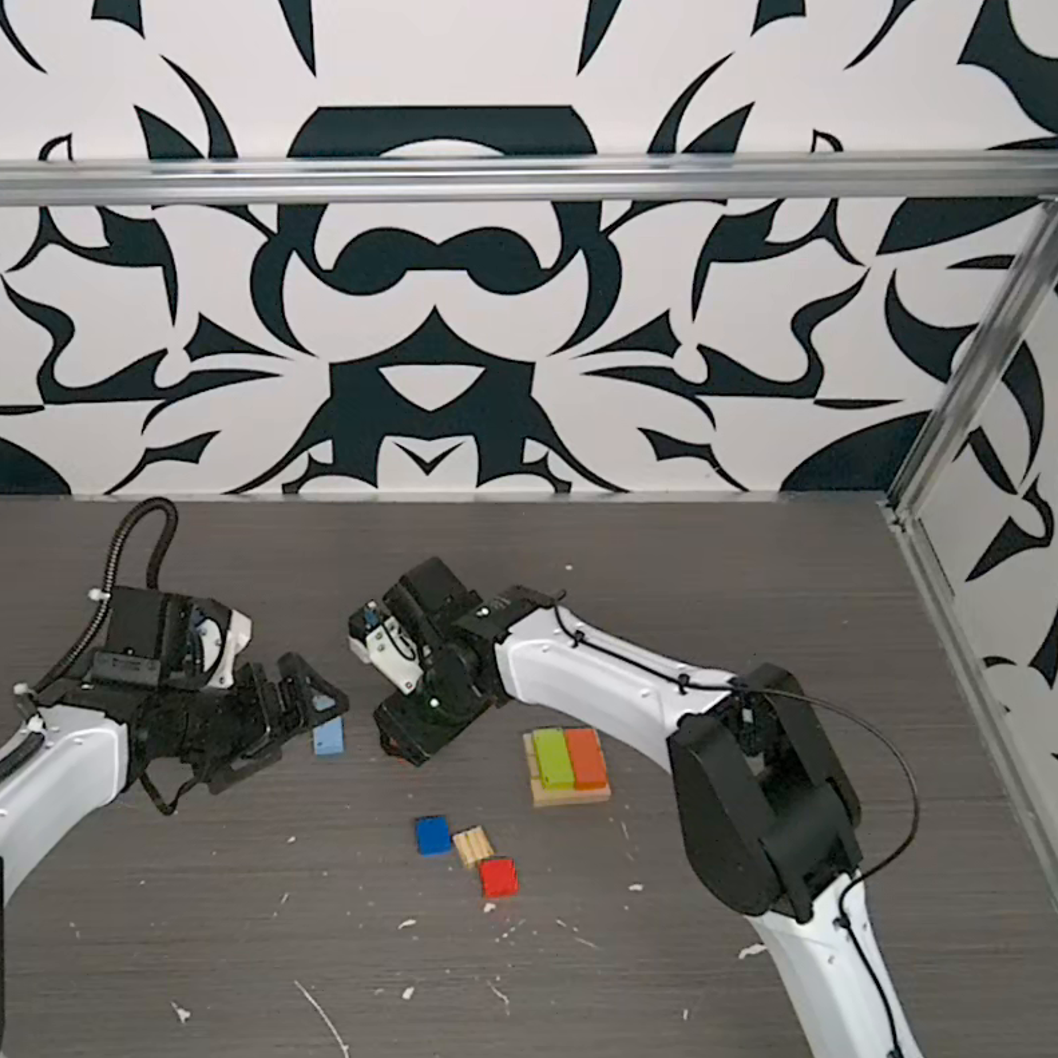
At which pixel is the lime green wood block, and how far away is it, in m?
(550, 744), 0.992 m
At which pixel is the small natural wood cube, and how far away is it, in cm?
(474, 844), 93.5 cm
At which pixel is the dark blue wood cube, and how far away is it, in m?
(434, 836), 0.943 m
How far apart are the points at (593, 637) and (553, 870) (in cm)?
31.5
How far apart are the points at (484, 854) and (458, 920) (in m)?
0.066
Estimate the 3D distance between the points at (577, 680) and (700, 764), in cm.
12.9
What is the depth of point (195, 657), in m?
0.799
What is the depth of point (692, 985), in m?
0.868
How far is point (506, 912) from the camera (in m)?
0.909
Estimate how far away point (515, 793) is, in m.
0.982
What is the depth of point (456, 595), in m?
0.841
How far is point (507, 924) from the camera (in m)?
0.902
